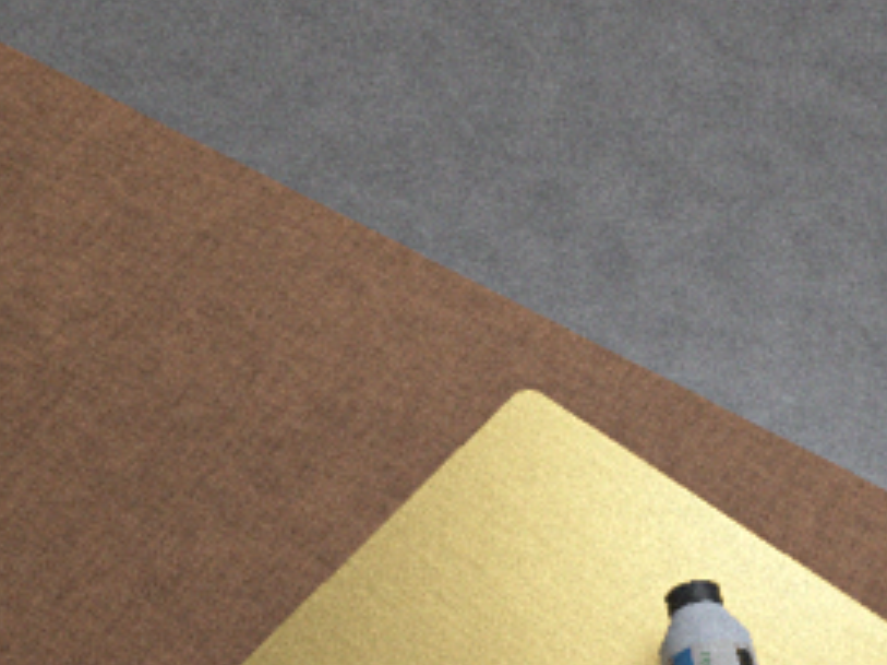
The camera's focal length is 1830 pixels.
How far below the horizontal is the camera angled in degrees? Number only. 52
